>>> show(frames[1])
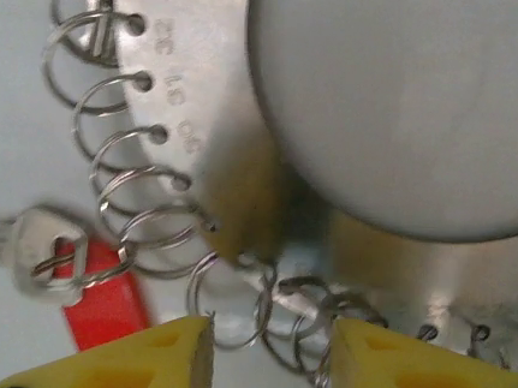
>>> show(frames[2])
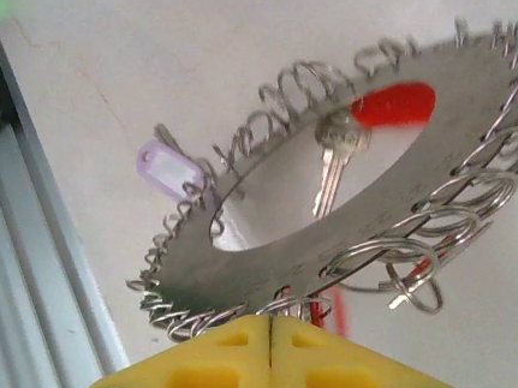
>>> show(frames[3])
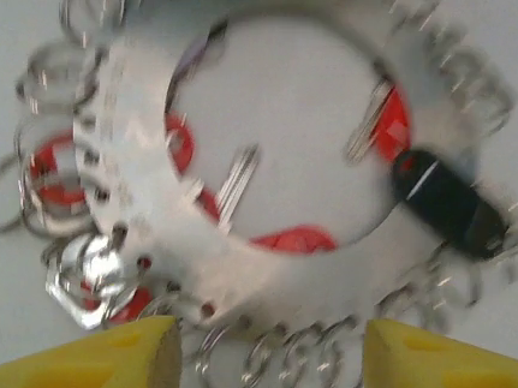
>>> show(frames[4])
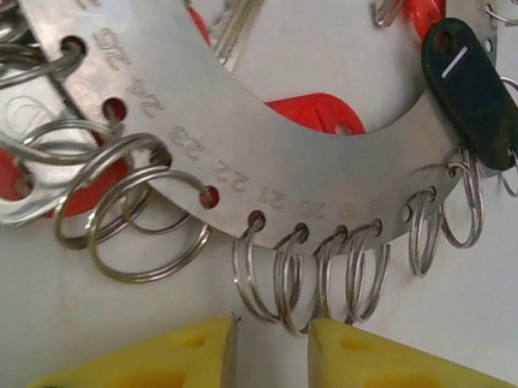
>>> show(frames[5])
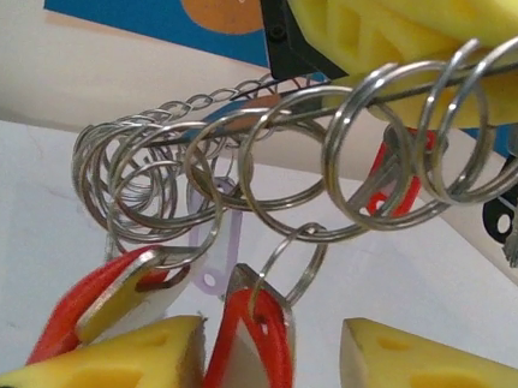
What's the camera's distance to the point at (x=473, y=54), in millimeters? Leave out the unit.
64
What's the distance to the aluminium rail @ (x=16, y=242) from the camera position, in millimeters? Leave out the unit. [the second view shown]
291
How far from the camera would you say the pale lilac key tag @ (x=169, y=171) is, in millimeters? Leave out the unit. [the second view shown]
250
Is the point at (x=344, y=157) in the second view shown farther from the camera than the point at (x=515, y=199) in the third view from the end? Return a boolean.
True
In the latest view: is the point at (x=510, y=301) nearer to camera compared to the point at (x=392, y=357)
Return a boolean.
False
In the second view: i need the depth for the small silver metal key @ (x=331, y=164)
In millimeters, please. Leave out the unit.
214
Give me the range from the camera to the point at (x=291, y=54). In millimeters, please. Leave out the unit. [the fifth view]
137
